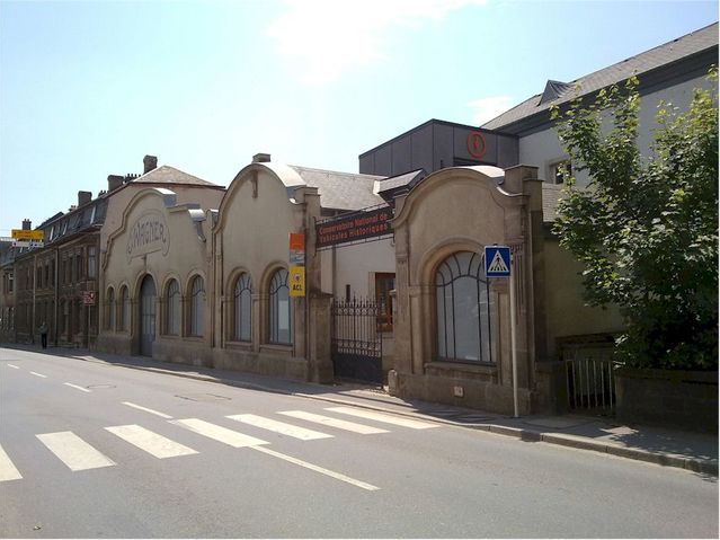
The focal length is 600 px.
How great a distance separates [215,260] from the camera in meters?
22.1

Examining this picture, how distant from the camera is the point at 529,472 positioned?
6935 millimetres

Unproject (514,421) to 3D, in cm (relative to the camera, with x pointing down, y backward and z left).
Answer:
(258, -1033, -264)

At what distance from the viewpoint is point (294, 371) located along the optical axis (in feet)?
58.0

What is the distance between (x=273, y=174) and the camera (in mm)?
18997

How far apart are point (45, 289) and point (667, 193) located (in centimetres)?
4806

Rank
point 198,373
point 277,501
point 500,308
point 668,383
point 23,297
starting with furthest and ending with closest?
1. point 23,297
2. point 198,373
3. point 500,308
4. point 668,383
5. point 277,501

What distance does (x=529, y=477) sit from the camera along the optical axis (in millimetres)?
6717

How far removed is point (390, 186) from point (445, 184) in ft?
38.2

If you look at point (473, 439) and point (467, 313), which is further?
point (467, 313)

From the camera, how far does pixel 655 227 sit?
911 cm

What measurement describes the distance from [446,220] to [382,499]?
7734 mm

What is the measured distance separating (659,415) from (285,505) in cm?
638

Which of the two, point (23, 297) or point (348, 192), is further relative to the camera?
point (23, 297)

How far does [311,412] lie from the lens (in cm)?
1187

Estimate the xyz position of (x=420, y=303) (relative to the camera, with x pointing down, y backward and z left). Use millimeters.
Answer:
(741, -13251, -1335)

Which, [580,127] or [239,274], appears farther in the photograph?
[239,274]

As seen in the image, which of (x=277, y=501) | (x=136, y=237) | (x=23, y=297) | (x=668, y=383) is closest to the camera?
(x=277, y=501)

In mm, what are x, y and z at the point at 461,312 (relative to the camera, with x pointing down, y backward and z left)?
(901, -12721, -2136)

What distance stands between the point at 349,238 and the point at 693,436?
9565mm

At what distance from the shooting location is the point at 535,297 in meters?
11.0

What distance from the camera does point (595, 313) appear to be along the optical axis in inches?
478

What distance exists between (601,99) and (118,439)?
965 centimetres
